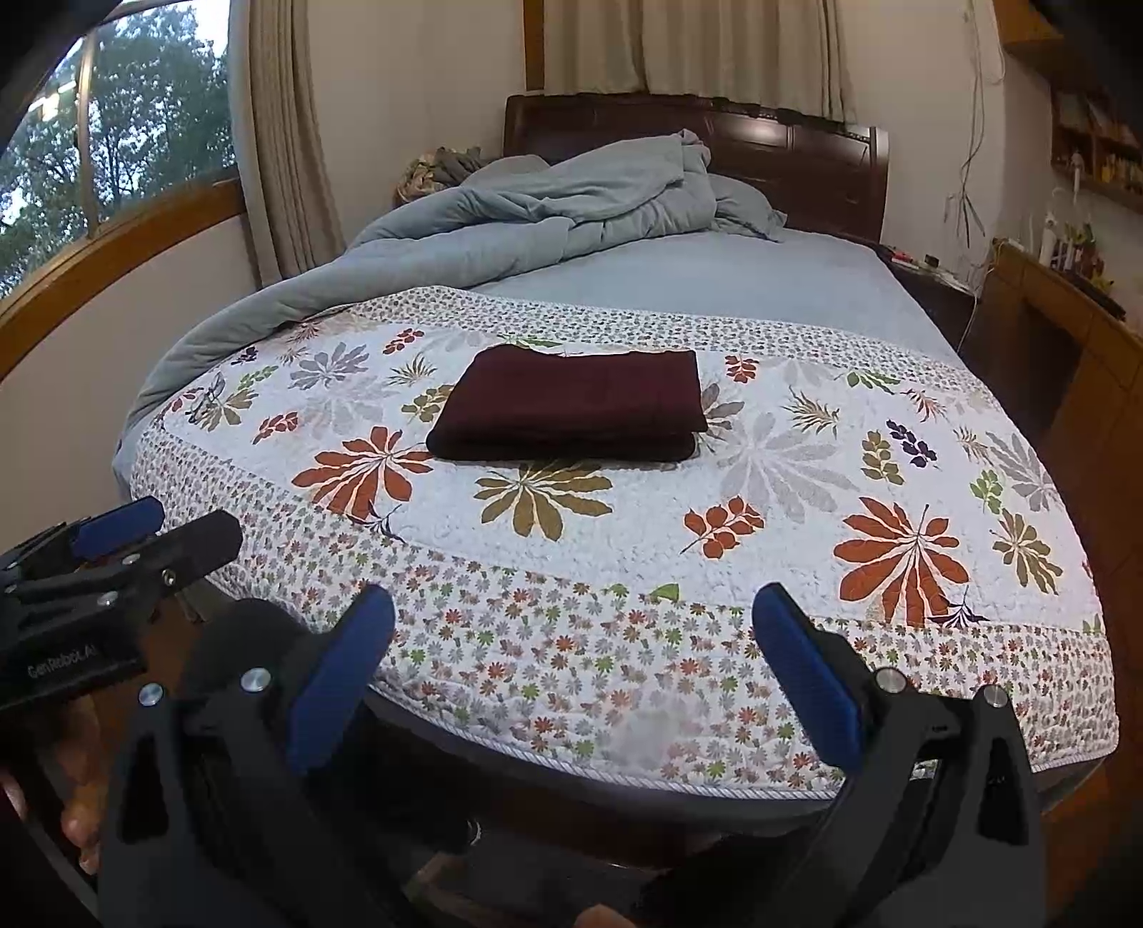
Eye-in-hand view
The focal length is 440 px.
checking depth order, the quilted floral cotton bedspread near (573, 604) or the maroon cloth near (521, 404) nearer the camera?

The quilted floral cotton bedspread is closer to the camera.

